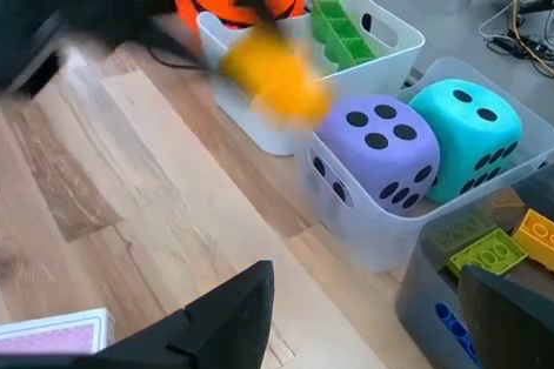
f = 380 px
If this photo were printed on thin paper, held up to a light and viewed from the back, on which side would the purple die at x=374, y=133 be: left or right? Left
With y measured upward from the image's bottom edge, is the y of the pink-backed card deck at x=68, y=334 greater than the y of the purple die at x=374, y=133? No
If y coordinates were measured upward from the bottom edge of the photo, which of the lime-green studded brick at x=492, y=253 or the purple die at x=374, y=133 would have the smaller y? The lime-green studded brick
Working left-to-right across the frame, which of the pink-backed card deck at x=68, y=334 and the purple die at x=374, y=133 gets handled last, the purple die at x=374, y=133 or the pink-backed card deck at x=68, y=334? The purple die
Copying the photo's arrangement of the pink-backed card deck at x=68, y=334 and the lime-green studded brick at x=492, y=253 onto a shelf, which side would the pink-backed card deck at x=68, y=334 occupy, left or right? Left
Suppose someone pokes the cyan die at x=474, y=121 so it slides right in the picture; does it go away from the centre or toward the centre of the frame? Away from the centre
